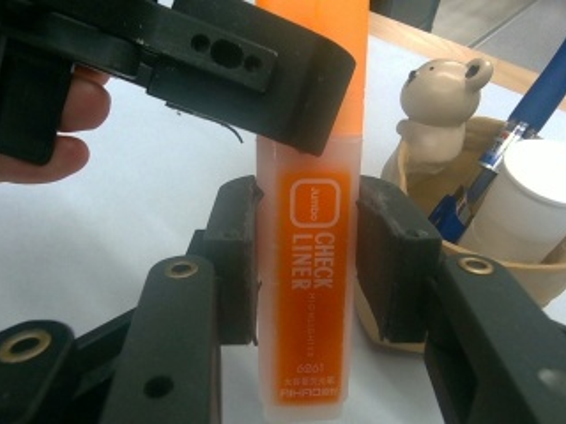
Query: Looking at this photo, what's the depth of the spot at pixel column 450, row 128?
1: 5.3 inches
2: 10.5 inches
Result: 1
Query: Give me the range from the camera to the spot at pixel column 175, row 320.
1: 4.2 inches
2: 2.2 inches
3: 7.9 inches
Result: 2
Query: Distance of the spot at pixel column 184, row 188 from the lens?
1: 2.4 inches
2: 4.6 inches
3: 17.4 inches
4: 9.0 inches
Result: 4
Query: What's the 3D distance the spot at pixel column 301, row 214 to the spot at pixel column 175, row 320?
1: 1.5 inches
2: 3.0 inches
Result: 1
Query: Which would the camera see as farther away: the spot at pixel column 393, row 324 or the spot at pixel column 388, row 39?
1: the spot at pixel column 393, row 324
2: the spot at pixel column 388, row 39
Result: 2
